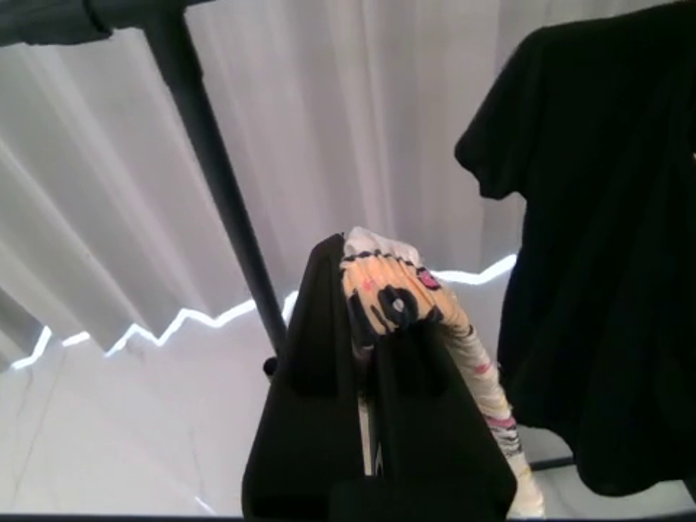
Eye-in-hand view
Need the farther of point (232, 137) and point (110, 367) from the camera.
Point (110, 367).
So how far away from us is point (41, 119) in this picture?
93 cm.
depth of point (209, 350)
139 cm.
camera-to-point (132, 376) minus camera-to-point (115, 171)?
29 cm.
